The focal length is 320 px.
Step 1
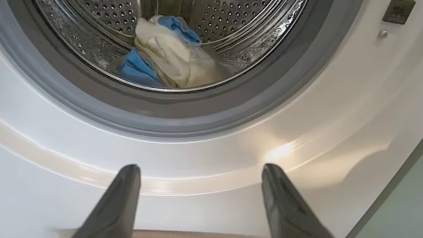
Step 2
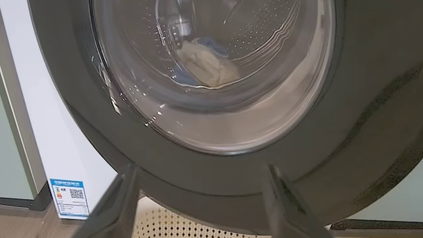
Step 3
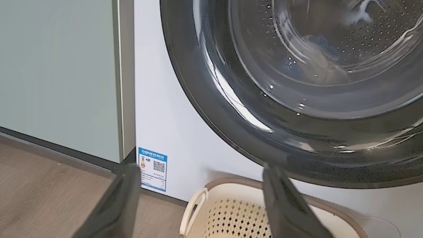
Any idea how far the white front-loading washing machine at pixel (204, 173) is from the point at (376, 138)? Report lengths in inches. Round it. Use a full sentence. The Euclidean distance from the white front-loading washing machine at pixel (204, 173) to the point at (376, 138) measures 13 inches.
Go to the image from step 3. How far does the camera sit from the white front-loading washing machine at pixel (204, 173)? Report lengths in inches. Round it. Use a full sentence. The white front-loading washing machine at pixel (204, 173) is at a depth of 25 inches.
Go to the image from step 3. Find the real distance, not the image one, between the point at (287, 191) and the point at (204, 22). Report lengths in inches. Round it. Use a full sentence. Between the point at (287, 191) and the point at (204, 22), the distance is 16 inches.
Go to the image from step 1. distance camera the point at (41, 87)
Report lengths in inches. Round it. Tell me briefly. The camera depth at the point at (41, 87) is 12 inches.
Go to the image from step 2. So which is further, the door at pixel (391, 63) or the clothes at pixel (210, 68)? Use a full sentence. As for the door at pixel (391, 63) and the clothes at pixel (210, 68), the farther away is the clothes.
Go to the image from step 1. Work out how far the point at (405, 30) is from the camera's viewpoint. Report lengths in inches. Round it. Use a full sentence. The distance from the camera to the point at (405, 30) is 11 inches.
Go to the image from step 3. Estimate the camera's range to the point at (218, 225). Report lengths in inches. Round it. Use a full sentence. The distance between the lens and the point at (218, 225) is 25 inches.
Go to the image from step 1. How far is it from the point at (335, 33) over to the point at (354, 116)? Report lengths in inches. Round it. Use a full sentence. Between the point at (335, 33) and the point at (354, 116), the distance is 4 inches.
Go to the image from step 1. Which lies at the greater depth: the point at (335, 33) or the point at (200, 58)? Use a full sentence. Of the point at (335, 33) and the point at (200, 58), the one farther from the camera is the point at (200, 58).
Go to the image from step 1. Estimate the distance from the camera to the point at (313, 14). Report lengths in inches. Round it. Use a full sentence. The point at (313, 14) lies at roughly 12 inches from the camera.
